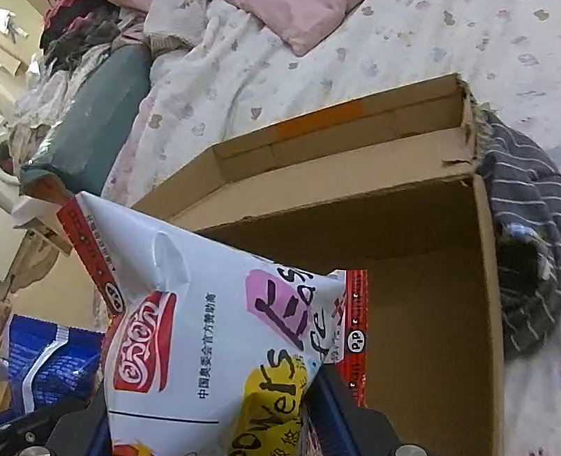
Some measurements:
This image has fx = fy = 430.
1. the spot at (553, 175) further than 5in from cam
yes
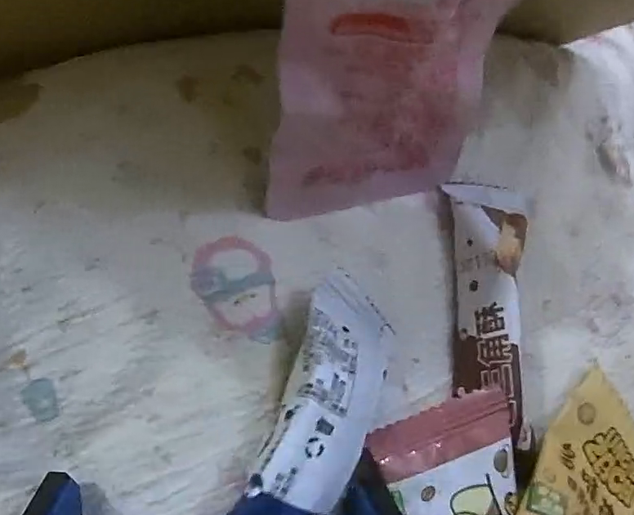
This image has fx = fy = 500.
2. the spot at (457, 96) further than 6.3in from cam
no
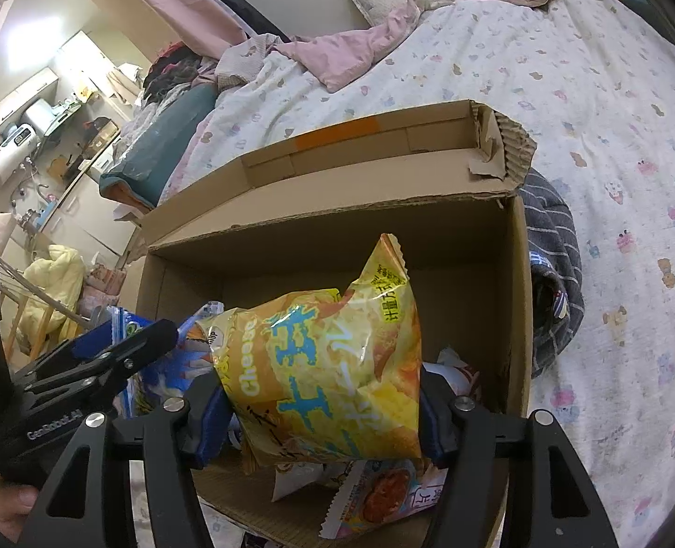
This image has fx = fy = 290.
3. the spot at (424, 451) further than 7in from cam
no
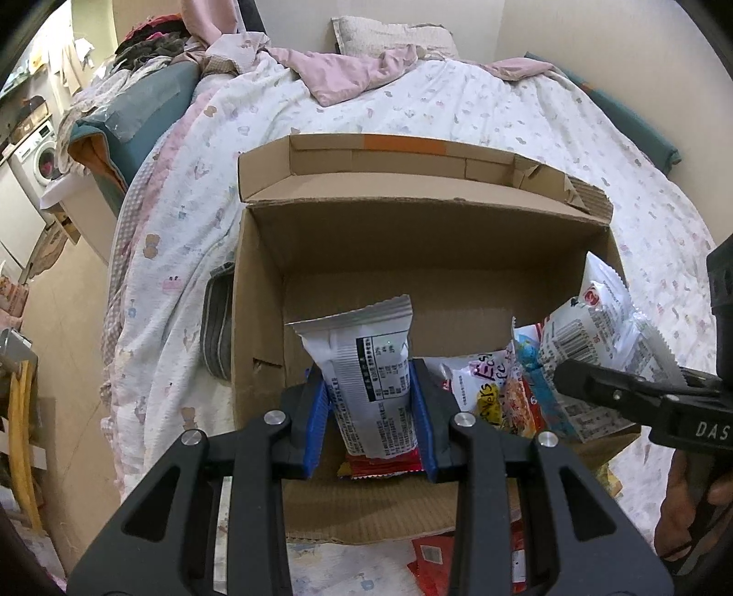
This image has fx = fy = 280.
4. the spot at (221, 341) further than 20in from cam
no
